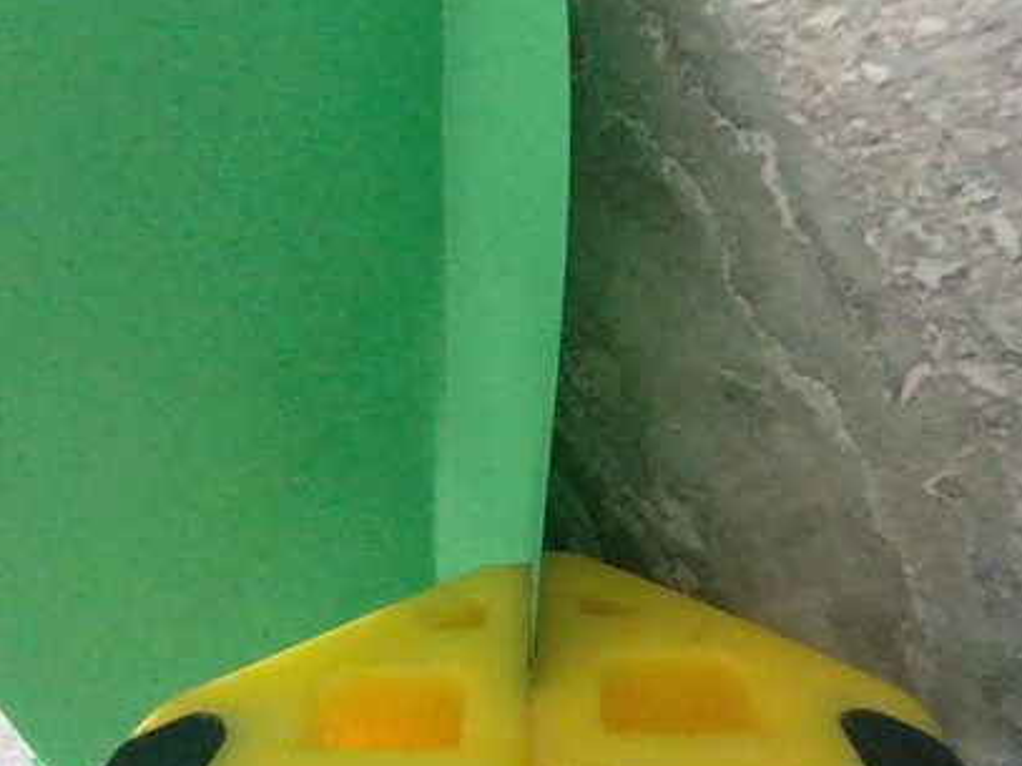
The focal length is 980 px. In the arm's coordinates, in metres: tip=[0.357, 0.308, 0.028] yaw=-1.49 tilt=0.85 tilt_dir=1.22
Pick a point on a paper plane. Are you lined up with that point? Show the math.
Paper plane: pixel (146, 189)
Spot straight below the gripper: (594, 578)
Gap right in the image ≈ -0.024 m
Gap up in the image ≈ 0.040 m
Image right, in the arm's axes = (cos(yaw), sin(yaw)) = (cos(-1.49), sin(-1.49)) = (0.081, -0.997)
Image up, in the arm's axes = (-sin(yaw), cos(yaw)) = (0.997, 0.081)
Move = gap right × image right + gap up × image up = -0.024 × (0.081, -0.997) + 0.040 × (0.997, 0.081) = (0.038, 0.027) m
Goal = tip + move = (0.357, 0.308) + (0.038, 0.027) = (0.395, 0.335) m
Distance to move = √(0.038² + 0.027²) = 0.047 m
Lined up (within 0.02 m)? 0.047 ≥ 0.02, so no
